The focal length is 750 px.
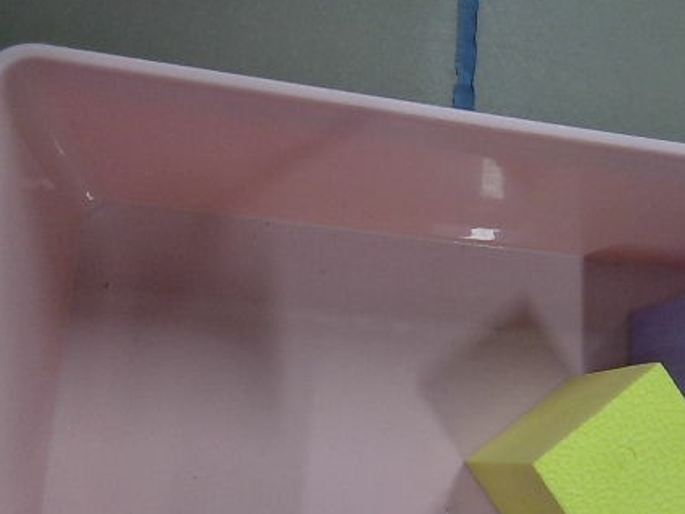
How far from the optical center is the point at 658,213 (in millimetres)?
277

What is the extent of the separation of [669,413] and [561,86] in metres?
0.164

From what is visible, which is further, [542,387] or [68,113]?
[542,387]

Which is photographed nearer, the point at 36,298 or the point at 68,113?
the point at 68,113

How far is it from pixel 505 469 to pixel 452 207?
0.324 feet

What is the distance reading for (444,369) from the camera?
12.04 inches

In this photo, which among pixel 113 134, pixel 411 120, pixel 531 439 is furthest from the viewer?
pixel 531 439

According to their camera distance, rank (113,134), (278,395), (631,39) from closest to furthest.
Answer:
(113,134) → (278,395) → (631,39)

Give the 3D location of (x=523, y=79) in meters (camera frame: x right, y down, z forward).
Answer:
(0.083, -0.081, 0.346)

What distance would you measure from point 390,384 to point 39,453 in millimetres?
133

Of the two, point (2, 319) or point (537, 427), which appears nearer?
point (2, 319)

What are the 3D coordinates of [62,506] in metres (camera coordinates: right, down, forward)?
(-0.102, 0.091, 0.270)

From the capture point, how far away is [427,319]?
1.015ft

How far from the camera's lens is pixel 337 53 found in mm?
333

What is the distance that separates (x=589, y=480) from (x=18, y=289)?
0.193 meters

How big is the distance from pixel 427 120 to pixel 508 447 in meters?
0.130

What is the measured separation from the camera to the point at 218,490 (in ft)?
0.920

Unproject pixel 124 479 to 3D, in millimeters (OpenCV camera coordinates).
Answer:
(-81, 83, 276)

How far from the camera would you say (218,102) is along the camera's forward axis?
0.218m

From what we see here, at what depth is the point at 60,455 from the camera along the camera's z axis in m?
0.274

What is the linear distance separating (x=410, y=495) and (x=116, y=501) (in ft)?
0.366

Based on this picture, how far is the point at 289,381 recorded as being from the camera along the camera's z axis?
0.294 m

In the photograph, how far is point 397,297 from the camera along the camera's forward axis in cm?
30.9
